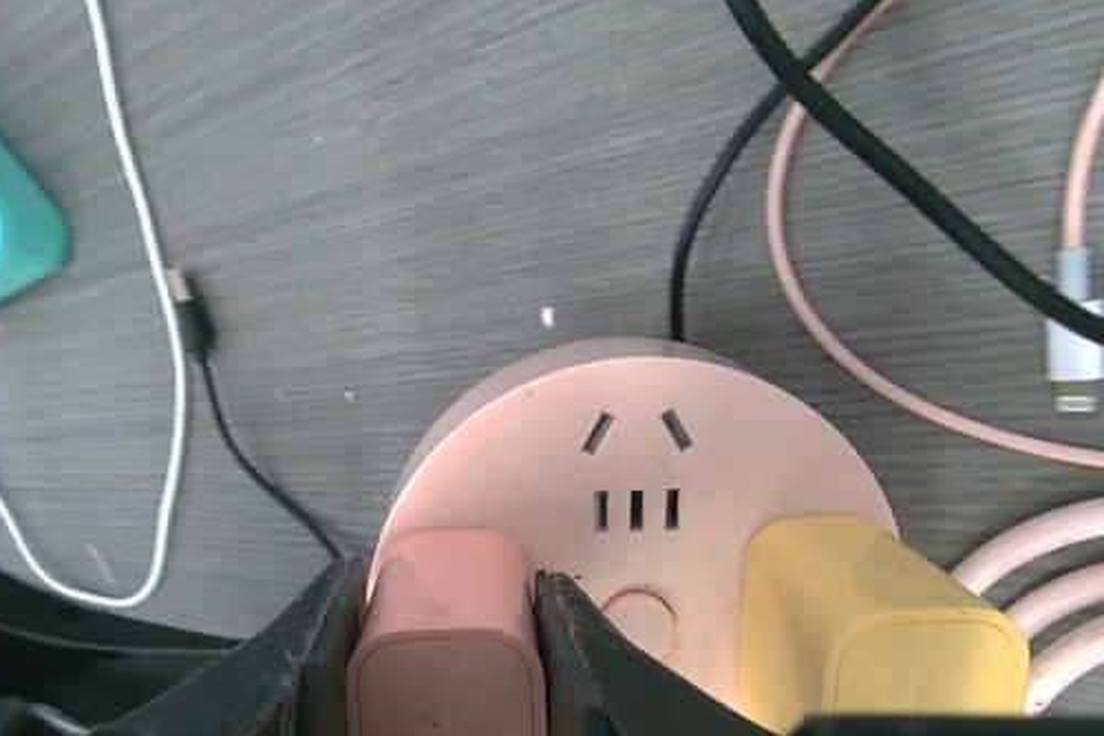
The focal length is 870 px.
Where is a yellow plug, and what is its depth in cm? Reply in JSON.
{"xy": [853, 624], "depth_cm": 12.0}
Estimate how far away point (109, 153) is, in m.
0.33
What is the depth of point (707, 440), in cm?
15.0
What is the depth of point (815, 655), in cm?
12.6
